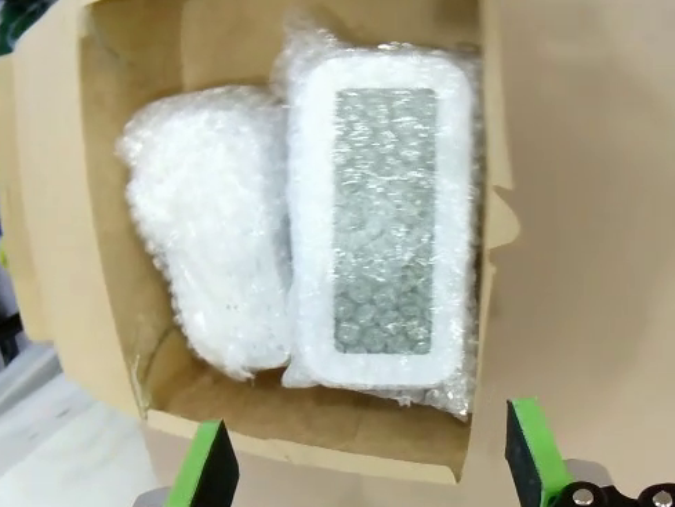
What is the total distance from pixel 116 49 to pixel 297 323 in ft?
0.558

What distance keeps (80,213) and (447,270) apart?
185mm

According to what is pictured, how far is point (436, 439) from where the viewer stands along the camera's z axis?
228 millimetres

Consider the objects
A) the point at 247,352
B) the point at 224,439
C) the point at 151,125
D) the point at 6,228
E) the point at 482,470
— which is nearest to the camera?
the point at 224,439

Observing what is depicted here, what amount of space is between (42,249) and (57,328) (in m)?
0.053

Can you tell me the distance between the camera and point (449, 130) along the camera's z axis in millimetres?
179

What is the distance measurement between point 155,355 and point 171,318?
2.4cm

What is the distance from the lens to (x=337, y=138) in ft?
0.637

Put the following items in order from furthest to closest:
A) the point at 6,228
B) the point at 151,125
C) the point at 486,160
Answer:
the point at 6,228, the point at 151,125, the point at 486,160

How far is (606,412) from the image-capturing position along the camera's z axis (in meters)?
0.261

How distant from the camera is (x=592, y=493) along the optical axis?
0.289 ft

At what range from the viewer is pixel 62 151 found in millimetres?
234

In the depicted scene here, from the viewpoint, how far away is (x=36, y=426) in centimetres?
122.5

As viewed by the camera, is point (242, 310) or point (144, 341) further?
point (144, 341)

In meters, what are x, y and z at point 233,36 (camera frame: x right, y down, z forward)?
(-0.060, -0.125, 0.266)

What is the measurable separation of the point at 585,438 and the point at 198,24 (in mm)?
345

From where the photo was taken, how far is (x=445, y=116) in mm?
179

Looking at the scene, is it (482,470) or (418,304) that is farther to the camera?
(482,470)

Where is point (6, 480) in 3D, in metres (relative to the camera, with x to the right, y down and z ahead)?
(-0.874, 0.570, 1.007)

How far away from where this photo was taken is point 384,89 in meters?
0.184

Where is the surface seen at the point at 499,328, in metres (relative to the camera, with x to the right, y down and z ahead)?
(0.091, 0.042, 0.270)

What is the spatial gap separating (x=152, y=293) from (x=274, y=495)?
21.2 cm
